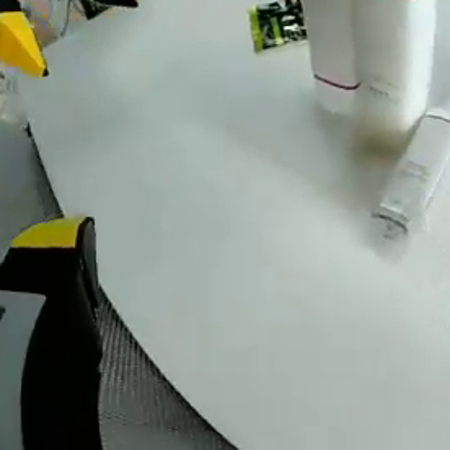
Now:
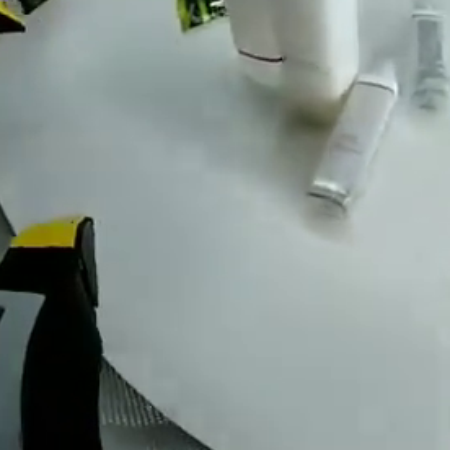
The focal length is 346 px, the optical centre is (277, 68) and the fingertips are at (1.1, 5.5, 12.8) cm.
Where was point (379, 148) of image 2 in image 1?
[442, 178]
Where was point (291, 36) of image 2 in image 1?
[369, 66]
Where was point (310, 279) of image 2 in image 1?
[366, 296]
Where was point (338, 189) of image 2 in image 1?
[401, 213]
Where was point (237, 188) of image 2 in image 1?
[302, 204]
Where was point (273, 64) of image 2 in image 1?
[347, 91]
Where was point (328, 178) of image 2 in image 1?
[393, 202]
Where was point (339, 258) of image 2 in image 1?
[397, 278]
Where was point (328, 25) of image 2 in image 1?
[406, 59]
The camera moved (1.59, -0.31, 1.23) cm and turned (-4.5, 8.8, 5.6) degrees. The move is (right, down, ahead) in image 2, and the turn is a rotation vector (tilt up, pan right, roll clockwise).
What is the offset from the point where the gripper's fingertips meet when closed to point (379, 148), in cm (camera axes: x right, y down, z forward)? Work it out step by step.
Same point in image 1: (442, 178)
Lens distortion: too large to triangulate
Depth ~ 21.1 cm
Right of the camera ~ 6.6 cm
Down from the camera ~ 5.1 cm
From the fingertips = (right, down, depth) - fingertips = (6.6, 5.1, 21.1) - (1.1, 5.5, 12.8) = (5.5, -0.4, 8.3) cm
Between the fingers? no
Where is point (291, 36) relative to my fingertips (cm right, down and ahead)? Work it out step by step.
Same point in image 1: (369, 66)
Lens distortion: too large to triangulate
Depth ~ 19.9 cm
Right of the camera = (x - centre x) * depth / focal length = (291 - 277) * 19.9 / 346 = 0.8 cm
Down from the camera = (y - centre y) * depth / focal length = (36 - 68) * 19.9 / 346 = -1.8 cm
From the fingertips = (right, down, depth) - fingertips = (0.8, -1.8, 19.9) - (1.1, 5.5, 12.8) = (-0.3, -7.3, 7.1) cm
Between the fingers? no
